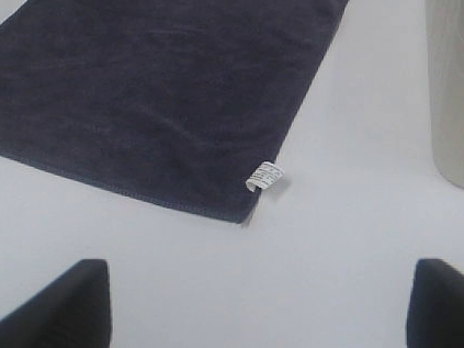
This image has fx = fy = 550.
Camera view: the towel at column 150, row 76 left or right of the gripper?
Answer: left
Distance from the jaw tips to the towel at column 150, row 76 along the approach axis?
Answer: roughly 41.8 centimeters
